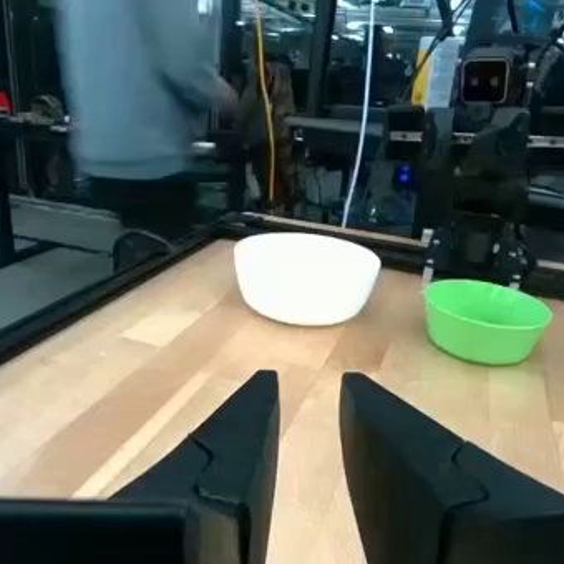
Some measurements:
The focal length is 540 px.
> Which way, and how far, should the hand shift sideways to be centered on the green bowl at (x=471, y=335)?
Right 186 mm.
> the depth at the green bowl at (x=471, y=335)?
492 mm.
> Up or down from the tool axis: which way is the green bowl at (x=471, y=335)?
Down.
